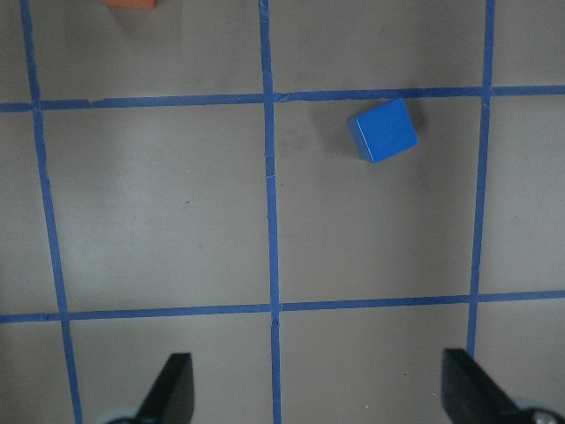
Operator: What depth would a depth sensor at the camera report for pixel column 246, row 336? Tell me briefly.
Robot: About 489 millimetres.
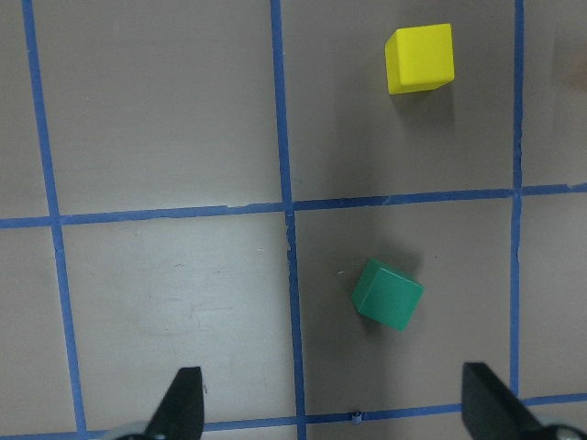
Operator: What depth would a depth sensor at the camera report for pixel column 293, row 178? Tell me briefly.
Robot: About 433 millimetres.
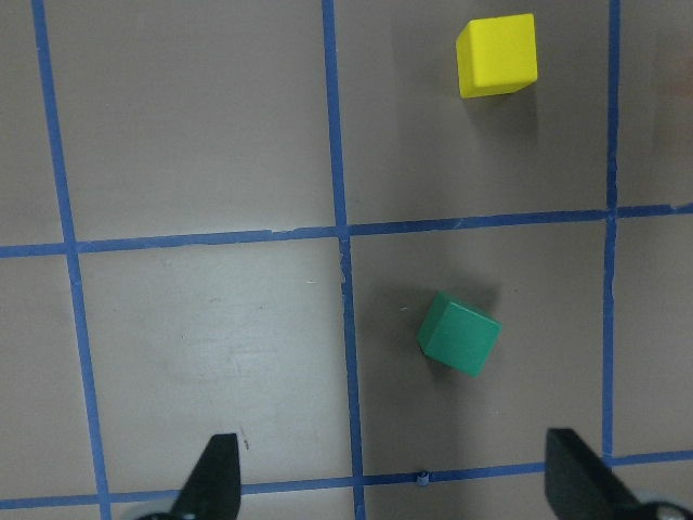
Operator: What depth would a depth sensor at the camera report for pixel column 131, row 34? Tell me briefly.
Robot: About 412 millimetres.
